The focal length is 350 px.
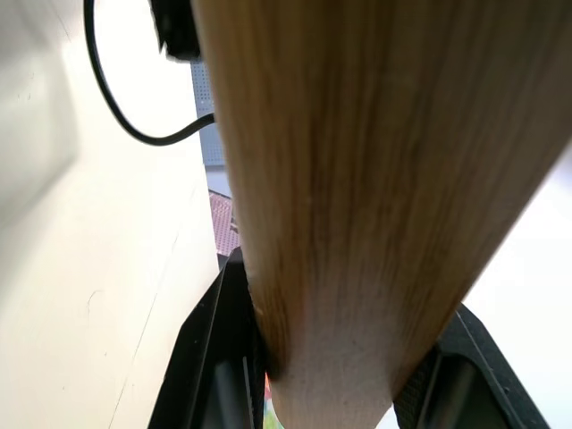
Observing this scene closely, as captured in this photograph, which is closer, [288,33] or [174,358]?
[288,33]

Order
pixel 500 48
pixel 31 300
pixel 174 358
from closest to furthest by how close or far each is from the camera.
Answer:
pixel 500 48 → pixel 174 358 → pixel 31 300

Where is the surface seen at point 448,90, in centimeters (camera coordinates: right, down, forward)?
(1.8, -1.3, 3.7)

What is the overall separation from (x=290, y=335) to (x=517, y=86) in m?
0.047

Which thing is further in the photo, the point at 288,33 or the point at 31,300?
the point at 31,300

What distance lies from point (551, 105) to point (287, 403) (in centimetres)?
7.4

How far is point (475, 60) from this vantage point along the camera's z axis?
0.036m

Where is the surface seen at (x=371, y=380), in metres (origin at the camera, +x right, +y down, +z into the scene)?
(0.017, 0.031, 0.066)

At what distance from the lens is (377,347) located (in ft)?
0.198

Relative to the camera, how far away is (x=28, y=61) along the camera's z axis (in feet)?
0.595

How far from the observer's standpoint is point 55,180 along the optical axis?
0.207 meters

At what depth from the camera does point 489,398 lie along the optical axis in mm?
56

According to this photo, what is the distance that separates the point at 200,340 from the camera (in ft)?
0.200

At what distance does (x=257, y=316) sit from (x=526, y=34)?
2.16 inches

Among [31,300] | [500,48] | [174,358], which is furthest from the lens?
[31,300]

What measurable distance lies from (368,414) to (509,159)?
6.4 cm

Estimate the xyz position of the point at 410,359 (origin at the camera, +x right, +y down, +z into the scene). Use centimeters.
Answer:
(2.3, 2.6, 6.2)

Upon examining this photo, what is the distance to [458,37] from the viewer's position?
0.113ft

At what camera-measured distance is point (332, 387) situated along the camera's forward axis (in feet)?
0.224

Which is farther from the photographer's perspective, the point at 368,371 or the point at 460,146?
the point at 368,371

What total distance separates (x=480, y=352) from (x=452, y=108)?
45 mm

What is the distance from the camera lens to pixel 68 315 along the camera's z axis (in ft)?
0.747
